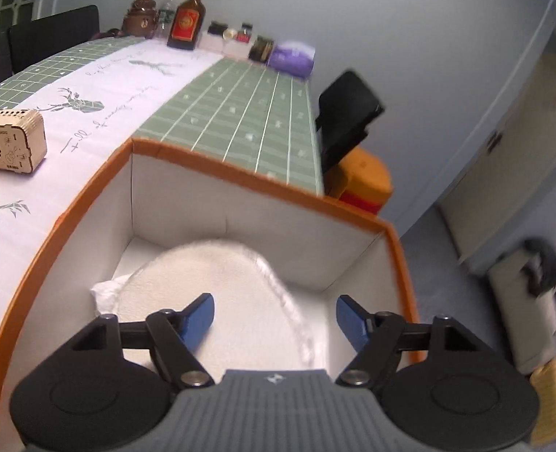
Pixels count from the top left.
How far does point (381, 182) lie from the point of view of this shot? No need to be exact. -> 93 centimeters
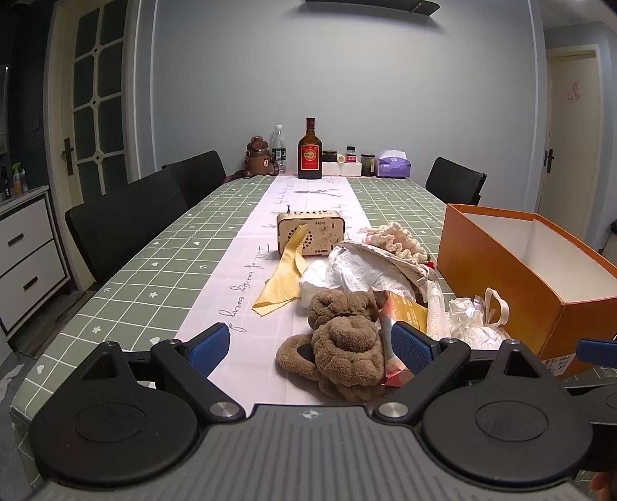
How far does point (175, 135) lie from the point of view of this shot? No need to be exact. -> 120 centimeters
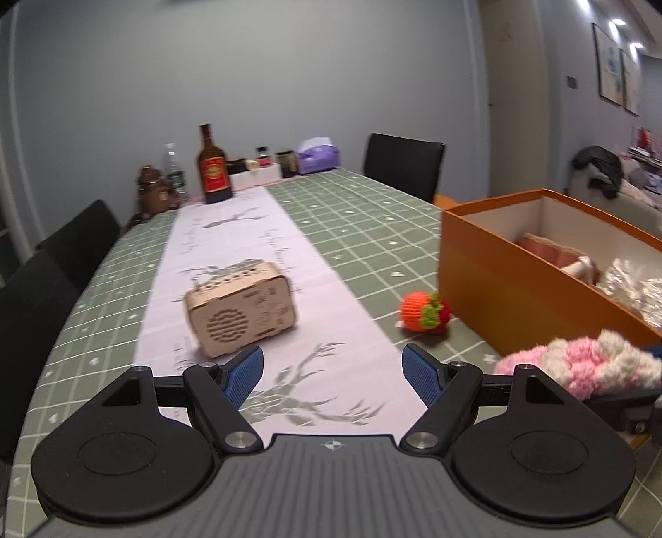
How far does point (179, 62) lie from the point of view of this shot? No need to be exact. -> 78 centimeters
